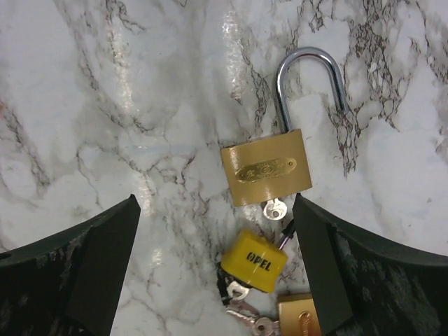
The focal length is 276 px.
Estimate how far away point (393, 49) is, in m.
0.219
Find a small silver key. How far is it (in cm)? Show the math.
Position in the image: (276, 208)
Endpoints: (265, 205), (285, 215)
Size in pixels = √((285 - 265)² + (215 - 205)²) = 22 px
True size ≈ 1.9 cm
Distance from the camera = focal length × true size / size in pixels = 276 × 1.9 / 22 = 23.8 cm
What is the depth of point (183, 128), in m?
0.229
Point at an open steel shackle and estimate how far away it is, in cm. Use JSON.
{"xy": [281, 93], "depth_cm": 22.1}
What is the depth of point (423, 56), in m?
0.220
